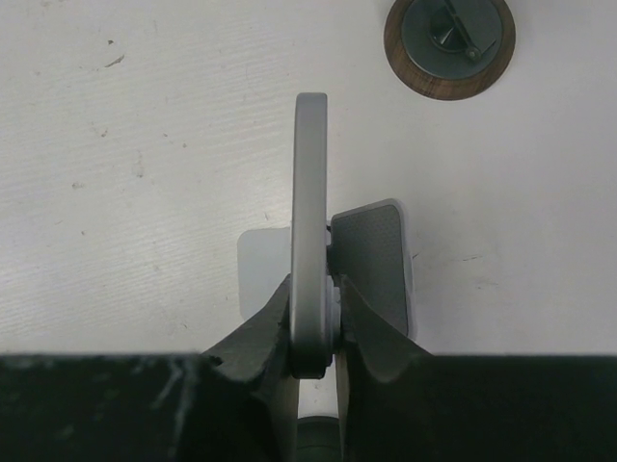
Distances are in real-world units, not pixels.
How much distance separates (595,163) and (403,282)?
0.202 meters

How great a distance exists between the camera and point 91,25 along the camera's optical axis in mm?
324

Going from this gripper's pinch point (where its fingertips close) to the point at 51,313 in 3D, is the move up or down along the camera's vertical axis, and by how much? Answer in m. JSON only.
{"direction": "down", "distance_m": 0.042}

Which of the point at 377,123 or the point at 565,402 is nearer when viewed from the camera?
the point at 565,402

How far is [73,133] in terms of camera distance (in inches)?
12.55

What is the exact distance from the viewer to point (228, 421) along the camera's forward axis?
1.83 inches

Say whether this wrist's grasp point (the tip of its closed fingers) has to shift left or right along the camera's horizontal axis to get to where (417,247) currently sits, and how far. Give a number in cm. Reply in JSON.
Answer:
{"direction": "right", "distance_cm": 7.4}

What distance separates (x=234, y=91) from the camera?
0.311 metres

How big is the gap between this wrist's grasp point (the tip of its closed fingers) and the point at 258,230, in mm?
155

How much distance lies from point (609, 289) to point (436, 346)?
12.7 centimetres

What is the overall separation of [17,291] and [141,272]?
9.5 centimetres

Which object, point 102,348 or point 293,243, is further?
point 102,348

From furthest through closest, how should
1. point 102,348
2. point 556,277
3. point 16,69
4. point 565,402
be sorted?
point 16,69, point 102,348, point 556,277, point 565,402

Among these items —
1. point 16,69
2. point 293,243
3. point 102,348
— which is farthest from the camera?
point 16,69

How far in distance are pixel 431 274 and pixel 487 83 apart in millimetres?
142

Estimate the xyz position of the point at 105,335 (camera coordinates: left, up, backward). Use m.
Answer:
(0.148, -0.076, -0.306)

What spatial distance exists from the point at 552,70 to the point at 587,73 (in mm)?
25

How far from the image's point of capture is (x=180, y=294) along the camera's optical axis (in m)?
0.303

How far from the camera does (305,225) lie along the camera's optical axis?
0.100 m

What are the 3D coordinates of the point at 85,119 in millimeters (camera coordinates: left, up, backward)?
(168, 84, -319)

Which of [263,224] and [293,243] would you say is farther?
[263,224]

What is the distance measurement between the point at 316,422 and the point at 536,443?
0.922ft

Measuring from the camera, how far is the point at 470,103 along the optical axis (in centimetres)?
29.7

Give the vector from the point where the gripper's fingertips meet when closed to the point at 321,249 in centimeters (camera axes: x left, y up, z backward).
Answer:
(0.0, 1.5, 5.1)

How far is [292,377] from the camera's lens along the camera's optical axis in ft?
0.311

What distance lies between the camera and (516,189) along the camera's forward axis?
290 mm

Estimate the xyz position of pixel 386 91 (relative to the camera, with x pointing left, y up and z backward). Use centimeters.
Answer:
(-5.7, 10.2, -30.2)
